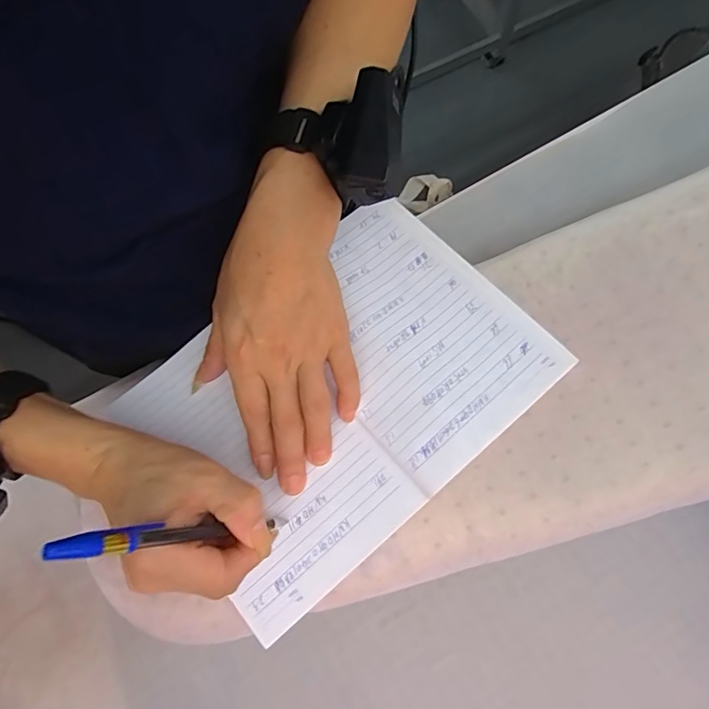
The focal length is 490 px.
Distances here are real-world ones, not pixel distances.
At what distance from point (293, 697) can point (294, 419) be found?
1.042ft

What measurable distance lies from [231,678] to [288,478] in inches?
10.79

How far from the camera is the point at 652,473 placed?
339mm

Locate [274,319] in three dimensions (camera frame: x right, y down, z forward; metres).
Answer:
(-0.050, -0.022, 0.310)

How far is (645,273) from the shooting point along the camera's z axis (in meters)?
0.373

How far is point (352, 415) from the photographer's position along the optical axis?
345 millimetres

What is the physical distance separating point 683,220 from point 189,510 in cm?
41.8

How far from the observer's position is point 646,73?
1.345 metres

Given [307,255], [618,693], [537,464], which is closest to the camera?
[307,255]

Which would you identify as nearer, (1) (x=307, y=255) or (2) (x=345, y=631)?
(1) (x=307, y=255)

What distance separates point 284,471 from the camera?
333mm

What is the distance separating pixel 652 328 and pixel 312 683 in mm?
438

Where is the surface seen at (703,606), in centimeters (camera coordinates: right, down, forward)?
(34.2, 24.7, 48.3)

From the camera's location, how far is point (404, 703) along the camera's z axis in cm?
46.5

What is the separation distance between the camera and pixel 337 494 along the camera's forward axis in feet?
1.115

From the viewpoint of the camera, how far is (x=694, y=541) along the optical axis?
19.52 inches

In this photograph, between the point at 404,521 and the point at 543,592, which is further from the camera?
the point at 543,592

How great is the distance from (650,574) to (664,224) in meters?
0.342

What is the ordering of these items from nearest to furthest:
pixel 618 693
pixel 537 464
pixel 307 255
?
pixel 307 255 < pixel 537 464 < pixel 618 693

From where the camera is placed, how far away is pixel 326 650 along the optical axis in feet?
1.584

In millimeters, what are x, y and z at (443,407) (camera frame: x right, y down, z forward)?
(62, 37, 341)

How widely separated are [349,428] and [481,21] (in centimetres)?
179.4
